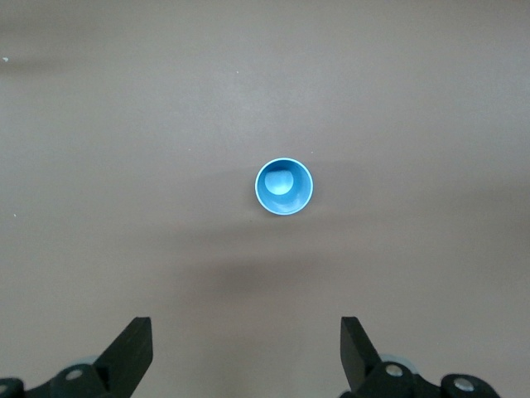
<question>I'm curious how wide the blue cup is.</question>
<answer>approximately 0.090 m</answer>
<question>For this image, determine the depth of the blue cup.</question>
<answer>approximately 0.527 m</answer>
